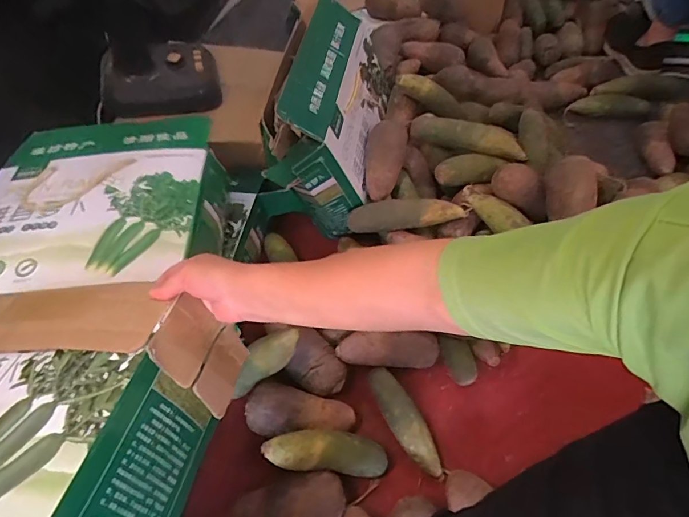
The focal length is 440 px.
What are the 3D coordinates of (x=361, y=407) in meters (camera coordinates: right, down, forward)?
(0.030, 0.256, 0.755)

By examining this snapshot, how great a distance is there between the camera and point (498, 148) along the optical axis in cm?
83.6

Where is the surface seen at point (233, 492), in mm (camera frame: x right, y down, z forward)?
(-174, 368, 697)

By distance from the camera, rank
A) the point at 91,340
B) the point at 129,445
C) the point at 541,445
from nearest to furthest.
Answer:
the point at 129,445, the point at 91,340, the point at 541,445

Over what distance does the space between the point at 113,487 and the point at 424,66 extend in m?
1.121

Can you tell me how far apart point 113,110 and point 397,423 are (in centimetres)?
85.6

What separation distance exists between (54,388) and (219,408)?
0.159 metres

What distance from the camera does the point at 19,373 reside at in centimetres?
44.2

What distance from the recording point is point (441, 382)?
756 mm

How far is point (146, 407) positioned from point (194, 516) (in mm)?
351

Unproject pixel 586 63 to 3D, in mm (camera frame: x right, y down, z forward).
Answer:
(654, -527, 1166)

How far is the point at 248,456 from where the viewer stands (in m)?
0.725

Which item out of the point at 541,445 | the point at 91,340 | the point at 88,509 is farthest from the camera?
the point at 541,445

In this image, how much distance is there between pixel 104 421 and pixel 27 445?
6.5cm

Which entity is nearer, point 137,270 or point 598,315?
point 598,315

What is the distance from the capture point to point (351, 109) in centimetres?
82.1

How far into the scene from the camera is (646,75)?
1.210 meters

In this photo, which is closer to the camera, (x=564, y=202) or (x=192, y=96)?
(x=564, y=202)

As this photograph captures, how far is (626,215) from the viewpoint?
0.738 feet

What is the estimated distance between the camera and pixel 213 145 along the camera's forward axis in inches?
35.66

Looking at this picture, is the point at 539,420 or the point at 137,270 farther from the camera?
the point at 539,420

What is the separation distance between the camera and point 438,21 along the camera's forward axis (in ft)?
3.997

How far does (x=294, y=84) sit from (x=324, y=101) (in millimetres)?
58
